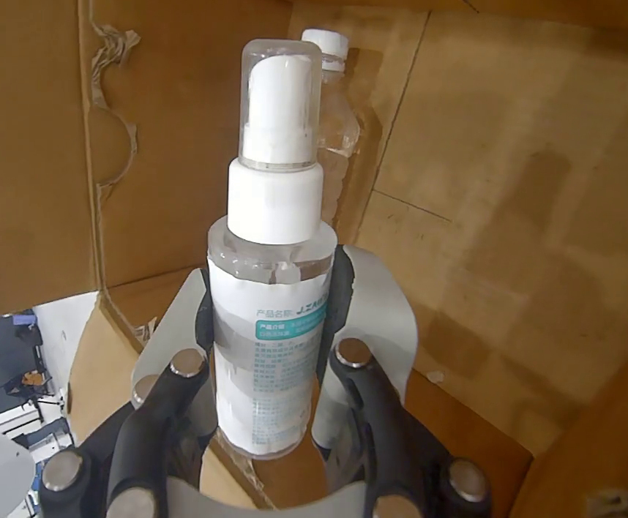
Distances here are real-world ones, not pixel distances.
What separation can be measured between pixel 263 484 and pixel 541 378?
16.7 cm

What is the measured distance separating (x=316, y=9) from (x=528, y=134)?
6.83 inches

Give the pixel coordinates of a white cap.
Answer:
(326, 44)

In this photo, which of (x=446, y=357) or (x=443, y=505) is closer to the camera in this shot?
(x=443, y=505)

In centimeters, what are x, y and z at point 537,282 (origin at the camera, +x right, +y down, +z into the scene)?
(12.1, 1.3, 20.0)

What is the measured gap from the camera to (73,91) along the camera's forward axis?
192 millimetres

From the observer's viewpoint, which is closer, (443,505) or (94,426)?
(443,505)

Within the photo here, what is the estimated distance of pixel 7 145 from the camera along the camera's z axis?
176 mm

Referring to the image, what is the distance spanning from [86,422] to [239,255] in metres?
0.265

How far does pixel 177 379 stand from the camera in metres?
0.077

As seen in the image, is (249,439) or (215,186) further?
(215,186)

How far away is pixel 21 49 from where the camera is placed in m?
0.165

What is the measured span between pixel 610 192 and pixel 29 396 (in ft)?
19.777

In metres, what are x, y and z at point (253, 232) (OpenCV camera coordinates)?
(-0.017, -0.007, 0.096)

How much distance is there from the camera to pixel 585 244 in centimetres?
18.4

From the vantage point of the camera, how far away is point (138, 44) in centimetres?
20.8

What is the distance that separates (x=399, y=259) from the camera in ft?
0.815

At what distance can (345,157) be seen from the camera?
0.824 feet
